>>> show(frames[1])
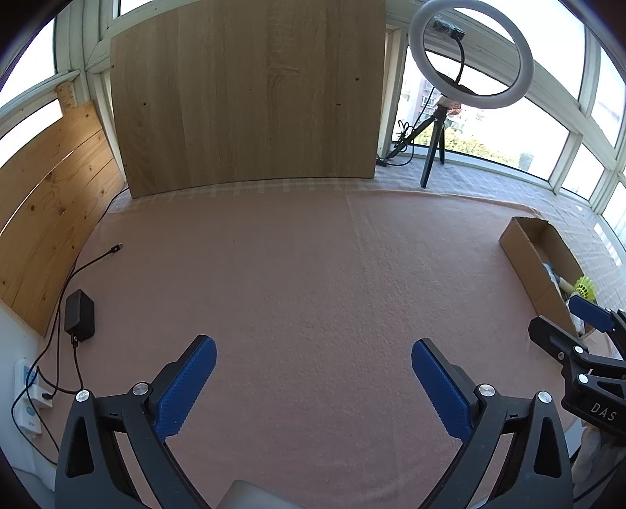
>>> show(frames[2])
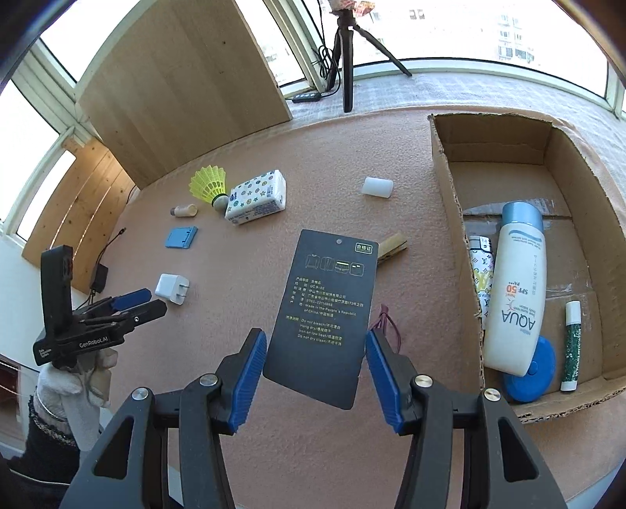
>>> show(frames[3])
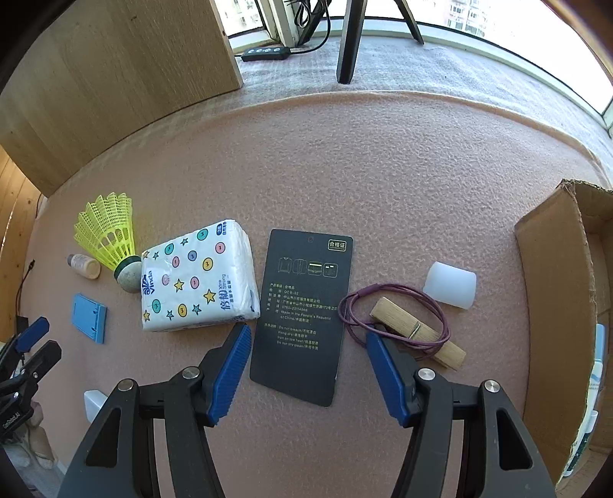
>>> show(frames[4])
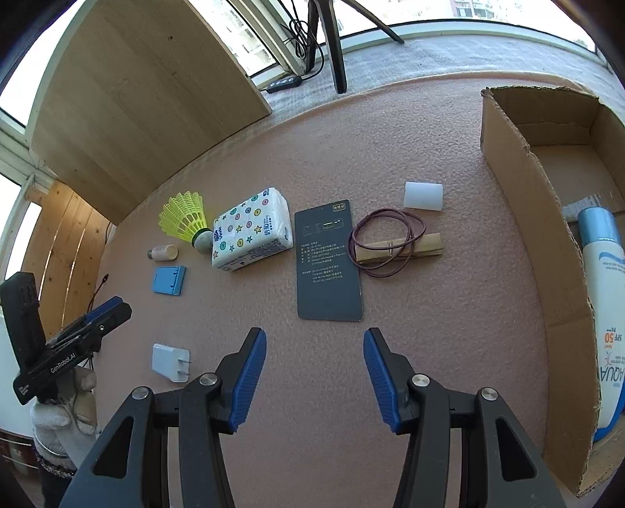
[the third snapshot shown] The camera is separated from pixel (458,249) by 12.5 cm.
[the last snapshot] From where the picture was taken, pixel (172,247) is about 27.5 cm away.
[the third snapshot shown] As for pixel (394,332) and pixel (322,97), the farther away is pixel (322,97).
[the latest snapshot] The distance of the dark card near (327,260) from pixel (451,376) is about 12.2 cm.
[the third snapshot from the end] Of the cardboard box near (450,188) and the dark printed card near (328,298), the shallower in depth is the dark printed card.
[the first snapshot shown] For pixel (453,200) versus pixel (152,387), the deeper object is pixel (453,200).
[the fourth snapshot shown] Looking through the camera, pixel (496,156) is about 12.1 cm away.
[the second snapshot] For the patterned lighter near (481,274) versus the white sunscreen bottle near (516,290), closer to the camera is the white sunscreen bottle.
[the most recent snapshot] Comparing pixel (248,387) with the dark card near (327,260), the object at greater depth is the dark card near (327,260).
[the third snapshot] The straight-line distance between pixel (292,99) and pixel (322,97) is 2.7 cm.
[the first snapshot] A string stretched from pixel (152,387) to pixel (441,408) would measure 10.5 cm.
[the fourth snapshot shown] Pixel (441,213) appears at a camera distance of 15.5 cm.
